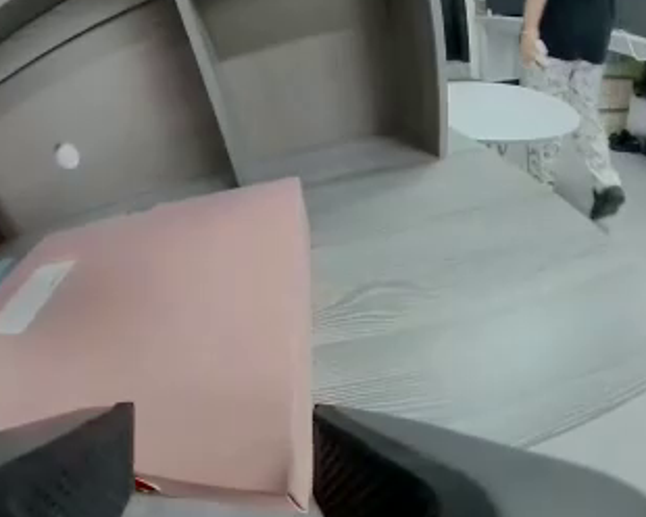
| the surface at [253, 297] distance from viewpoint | 5 inches. |
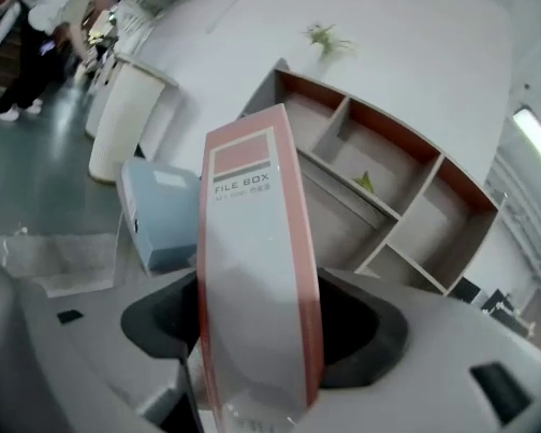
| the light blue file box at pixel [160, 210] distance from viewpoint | 12 inches. |
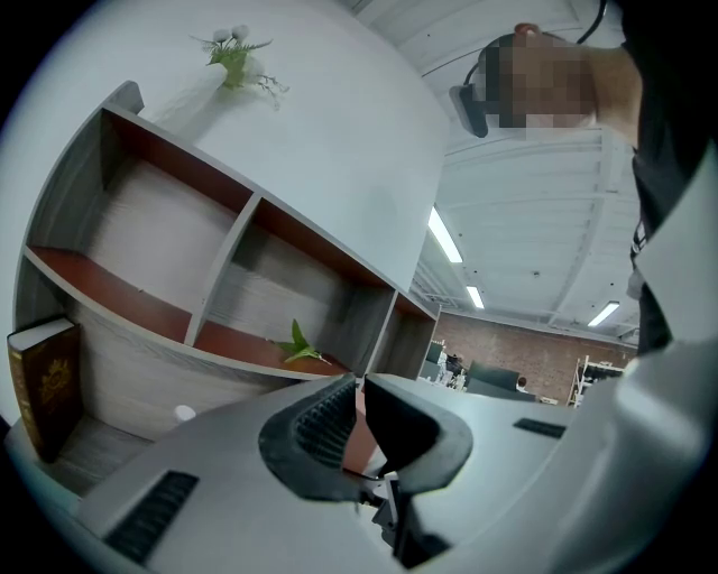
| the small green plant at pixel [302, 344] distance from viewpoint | 12 inches. |
